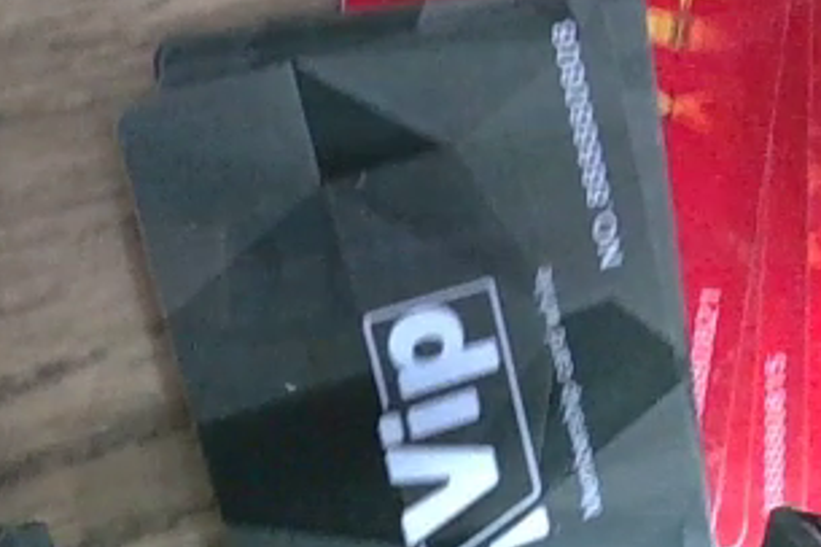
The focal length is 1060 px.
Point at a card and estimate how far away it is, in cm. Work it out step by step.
Location: (426, 338)
Endpoints: (210, 474), (684, 362)
Span in the image = √((684 − 210)² + (474 − 362)²) = 487 px
Actual span ≈ 5.5 cm
Distance from the camera = focal length × actual span / span in the image = 1060 × 5.5 / 487 = 12.0 cm
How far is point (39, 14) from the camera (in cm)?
10.3
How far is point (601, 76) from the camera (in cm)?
11.7
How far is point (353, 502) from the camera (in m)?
0.113
